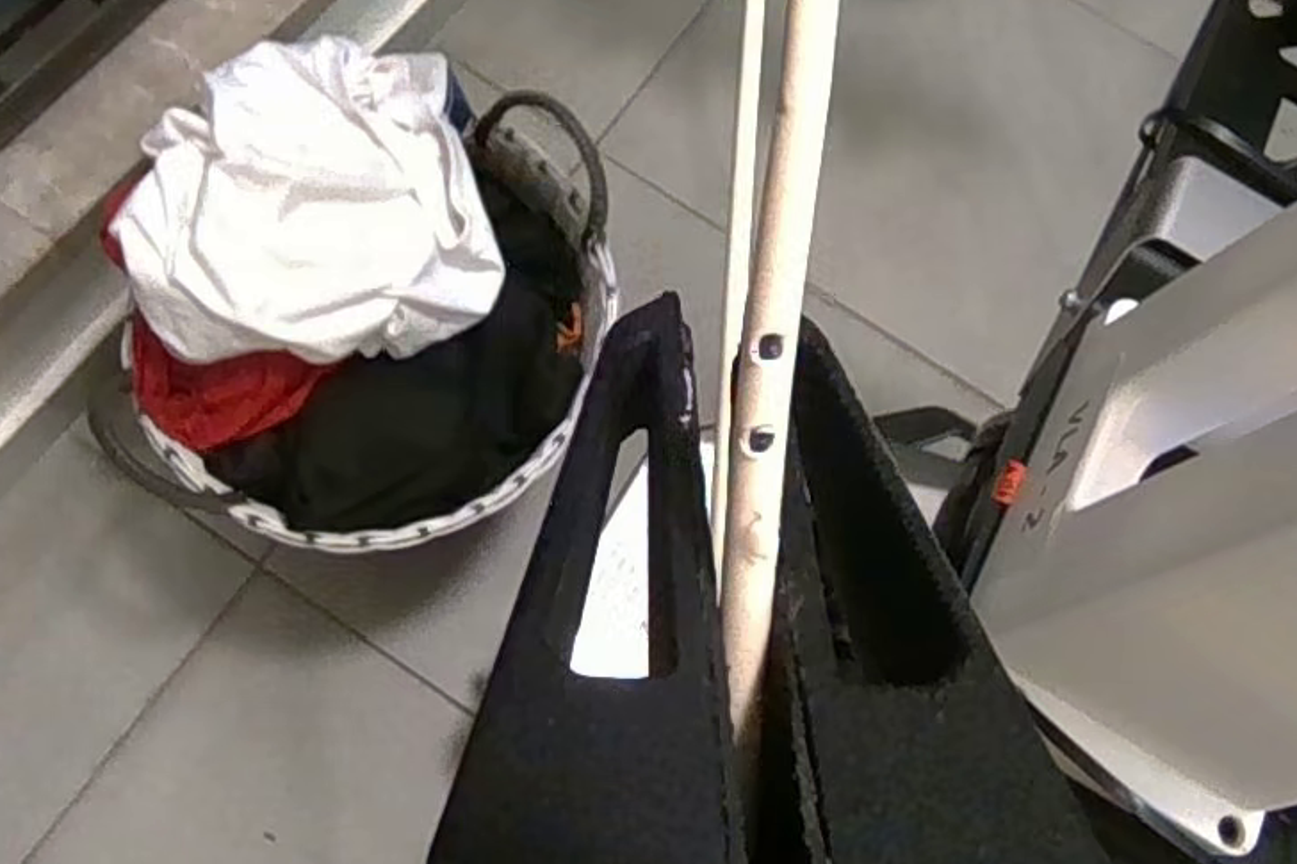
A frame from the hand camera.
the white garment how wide Approx. 0.247 m.
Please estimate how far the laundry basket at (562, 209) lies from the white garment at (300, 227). Approx. 0.236 m.
